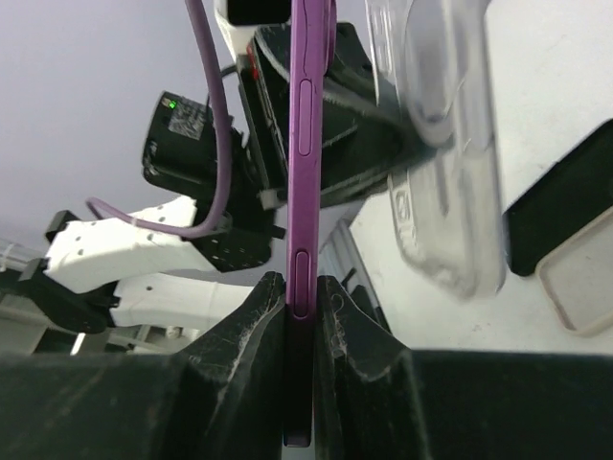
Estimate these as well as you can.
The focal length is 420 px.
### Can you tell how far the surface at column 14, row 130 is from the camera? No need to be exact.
0.65 m

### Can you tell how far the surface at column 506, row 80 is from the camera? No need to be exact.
0.52 m

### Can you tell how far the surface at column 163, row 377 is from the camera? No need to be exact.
0.03 m

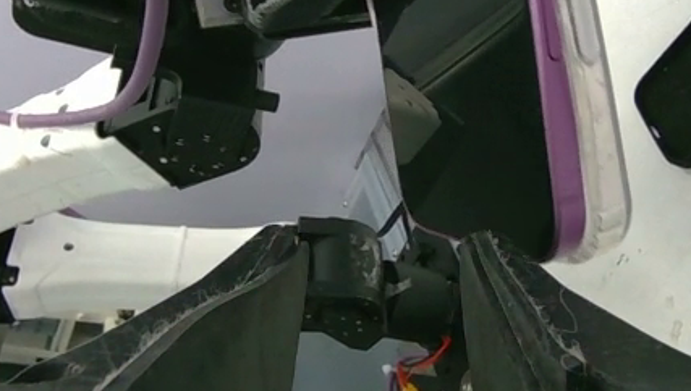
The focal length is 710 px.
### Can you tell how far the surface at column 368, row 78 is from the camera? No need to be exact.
0.80 m

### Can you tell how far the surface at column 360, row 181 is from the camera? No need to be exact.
0.84 m

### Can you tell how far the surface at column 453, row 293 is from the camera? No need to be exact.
0.58 m

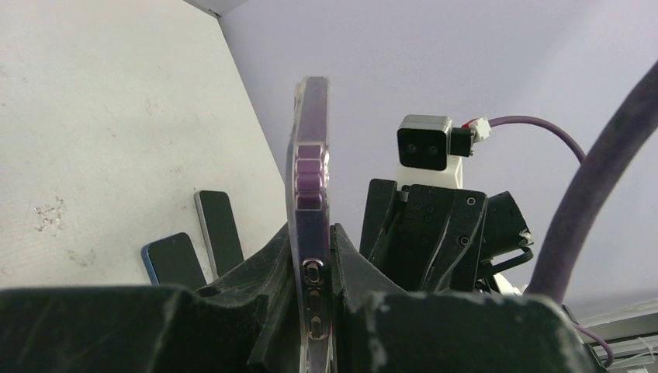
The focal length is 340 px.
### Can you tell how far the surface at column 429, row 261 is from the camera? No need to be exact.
0.25 m

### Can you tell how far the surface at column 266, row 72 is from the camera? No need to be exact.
0.81 m

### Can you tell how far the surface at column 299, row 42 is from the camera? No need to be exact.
0.78 m

